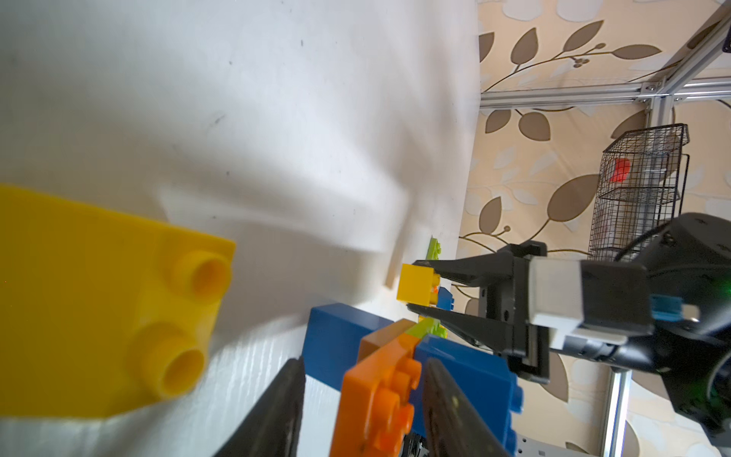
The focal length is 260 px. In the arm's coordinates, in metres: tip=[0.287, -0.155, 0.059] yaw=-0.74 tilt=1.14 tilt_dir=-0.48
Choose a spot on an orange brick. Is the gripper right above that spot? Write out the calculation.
Orange brick: pixel (376, 400)
Spot straight below the gripper: (365, 372)
Gap right in the image ≈ -0.018 m, ignoring height (the point only appears right of the landing spot because of the viewpoint)
Gap up in the image ≈ 0.009 m, ignoring height (the point only appears below the landing spot because of the viewpoint)
Image right, in the arm's axes = (cos(yaw), sin(yaw)) = (cos(-0.74), sin(-0.74)) = (0.738, -0.674)
Image up, in the arm's axes = (-sin(yaw), cos(yaw)) = (0.674, 0.738)
Move = gap right · image right + gap up · image up = -0.018 · (0.738, -0.674) + 0.009 · (0.674, 0.738) = (-0.007, 0.019) m
Goal = tip + move = (0.287, -0.155) + (-0.007, 0.019) = (0.280, -0.136) m
Length of the move = √((-0.007)² + 0.019²) = 0.02025 m
Lined up (within 0.02 m)? 0.02025 ≥ 0.02, so no
